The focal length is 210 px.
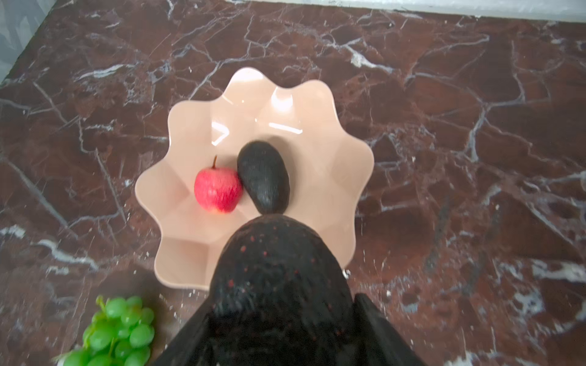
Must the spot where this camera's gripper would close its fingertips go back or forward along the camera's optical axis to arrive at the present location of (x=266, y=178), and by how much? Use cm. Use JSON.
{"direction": "forward", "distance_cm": 13.3}

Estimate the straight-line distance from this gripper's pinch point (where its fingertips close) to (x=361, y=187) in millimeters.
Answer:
145

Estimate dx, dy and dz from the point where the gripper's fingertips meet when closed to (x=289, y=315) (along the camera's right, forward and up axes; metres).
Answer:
(0.002, -0.029, 0.011)

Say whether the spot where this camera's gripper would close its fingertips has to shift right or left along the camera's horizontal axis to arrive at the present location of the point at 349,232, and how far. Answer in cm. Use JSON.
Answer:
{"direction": "right", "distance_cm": 6.2}

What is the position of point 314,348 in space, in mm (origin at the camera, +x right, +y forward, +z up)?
(9, 64, -48)

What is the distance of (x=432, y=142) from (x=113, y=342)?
0.434m

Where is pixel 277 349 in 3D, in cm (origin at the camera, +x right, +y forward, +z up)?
(-0.2, 6.4, -4.8)

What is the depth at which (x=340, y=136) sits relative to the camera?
0.236 m

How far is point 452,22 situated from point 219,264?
0.452 m

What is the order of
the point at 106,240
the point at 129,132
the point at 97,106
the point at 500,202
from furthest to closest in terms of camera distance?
the point at 97,106
the point at 129,132
the point at 106,240
the point at 500,202

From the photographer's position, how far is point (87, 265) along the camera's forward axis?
0.287 metres

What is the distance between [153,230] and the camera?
11.33 inches

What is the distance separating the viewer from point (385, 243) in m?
0.247

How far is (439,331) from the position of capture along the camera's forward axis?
0.218 meters

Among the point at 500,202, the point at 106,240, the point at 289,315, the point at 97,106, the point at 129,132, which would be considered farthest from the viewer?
the point at 97,106

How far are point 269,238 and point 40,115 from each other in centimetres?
54.6

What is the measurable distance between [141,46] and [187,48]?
0.314ft

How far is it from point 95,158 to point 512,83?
2.043ft

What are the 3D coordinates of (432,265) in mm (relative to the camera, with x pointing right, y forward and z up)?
(168, 235, -87)

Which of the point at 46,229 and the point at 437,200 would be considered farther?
the point at 46,229

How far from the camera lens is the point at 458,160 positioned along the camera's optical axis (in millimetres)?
262

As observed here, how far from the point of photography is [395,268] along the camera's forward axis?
23.8 cm

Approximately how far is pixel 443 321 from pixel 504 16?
0.413 m

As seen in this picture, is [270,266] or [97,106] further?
[97,106]

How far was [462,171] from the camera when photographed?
25.8cm

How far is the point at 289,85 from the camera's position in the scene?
1.061 ft

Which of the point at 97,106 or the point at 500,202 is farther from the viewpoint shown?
the point at 97,106
